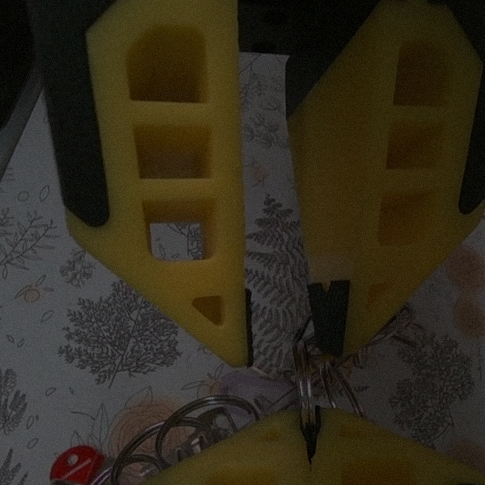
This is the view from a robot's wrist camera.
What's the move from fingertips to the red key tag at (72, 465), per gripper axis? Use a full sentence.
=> My fingers reach the red key tag at (72, 465) once I move 0.112 m left, 0.111 m down and 0.088 m forward.
